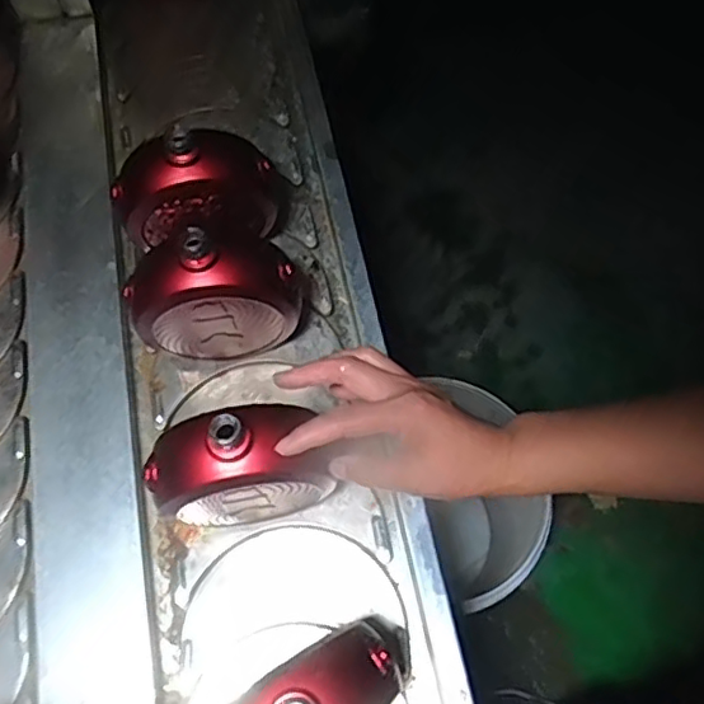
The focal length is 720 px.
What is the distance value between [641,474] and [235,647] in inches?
13.65

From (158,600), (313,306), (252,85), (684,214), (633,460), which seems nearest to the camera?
(633,460)

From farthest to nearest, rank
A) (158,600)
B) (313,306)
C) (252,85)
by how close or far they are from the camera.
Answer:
(252,85), (313,306), (158,600)

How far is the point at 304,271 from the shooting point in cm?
69.2

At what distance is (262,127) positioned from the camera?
762 millimetres

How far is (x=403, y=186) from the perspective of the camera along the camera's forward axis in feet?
4.613

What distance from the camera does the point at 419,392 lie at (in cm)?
44.8

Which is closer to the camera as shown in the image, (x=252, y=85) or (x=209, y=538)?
(x=209, y=538)

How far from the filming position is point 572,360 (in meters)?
1.427

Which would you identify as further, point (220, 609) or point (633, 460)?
point (220, 609)

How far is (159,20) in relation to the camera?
802 mm

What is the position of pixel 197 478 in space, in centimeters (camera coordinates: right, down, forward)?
(-10.7, 8.7, 49.5)

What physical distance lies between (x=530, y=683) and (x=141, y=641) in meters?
0.802

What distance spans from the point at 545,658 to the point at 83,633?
2.817 feet

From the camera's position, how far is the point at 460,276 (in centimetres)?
145.9

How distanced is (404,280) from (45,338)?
0.853 metres

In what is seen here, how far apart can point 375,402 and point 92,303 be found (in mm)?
347

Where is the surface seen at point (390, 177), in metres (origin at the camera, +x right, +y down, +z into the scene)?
(0.076, -0.341, 1.400)

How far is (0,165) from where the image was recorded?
0.736m

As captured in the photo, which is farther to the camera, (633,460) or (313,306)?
(313,306)

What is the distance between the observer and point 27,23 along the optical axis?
2.644 ft

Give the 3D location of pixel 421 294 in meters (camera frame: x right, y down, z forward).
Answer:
(0.137, -0.115, 1.422)

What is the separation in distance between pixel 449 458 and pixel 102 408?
332mm
